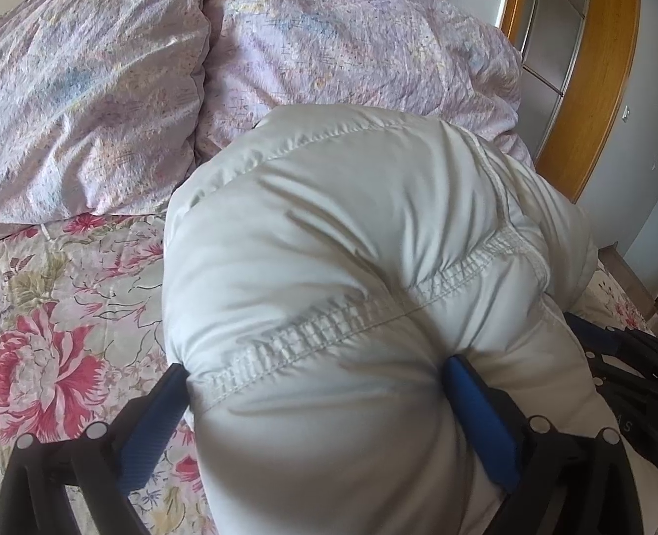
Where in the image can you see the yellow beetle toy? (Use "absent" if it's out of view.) absent
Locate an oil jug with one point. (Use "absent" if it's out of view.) absent
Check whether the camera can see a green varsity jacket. No.
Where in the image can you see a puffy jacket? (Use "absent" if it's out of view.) (344, 276)
